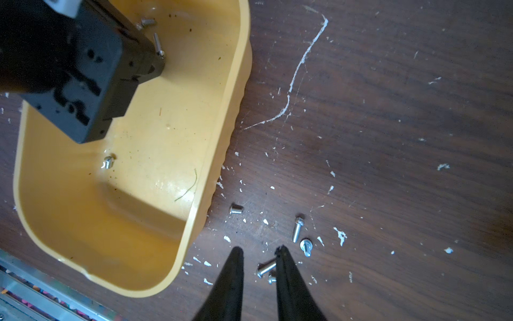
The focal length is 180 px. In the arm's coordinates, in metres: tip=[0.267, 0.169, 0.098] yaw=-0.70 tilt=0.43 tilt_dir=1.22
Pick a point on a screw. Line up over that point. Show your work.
Screw: pixel (300, 222)
Spot straight below the gripper: (271, 204)
Gap right in the picture ≈ 0.030 m
Gap up in the picture ≈ -0.014 m
Picture right, in the arm's axes = (cos(yaw), sin(yaw)) = (cos(-0.70), sin(-0.70)) = (0.765, -0.644)
Picture up, in the arm's axes = (-sin(yaw), cos(yaw)) = (0.644, 0.765)
Move = gap right × picture right + gap up × picture up = 0.030 × (0.765, -0.644) + (-0.014) × (0.644, 0.765) = (0.014, -0.030) m
Goal = tip + move = (0.267, 0.169) + (0.014, -0.030) = (0.281, 0.139) m
Distance to move = √(0.014² + (-0.030)²) = 0.033 m
Already lined up (within 0.02 m)? 0.033 ≥ 0.02, so no
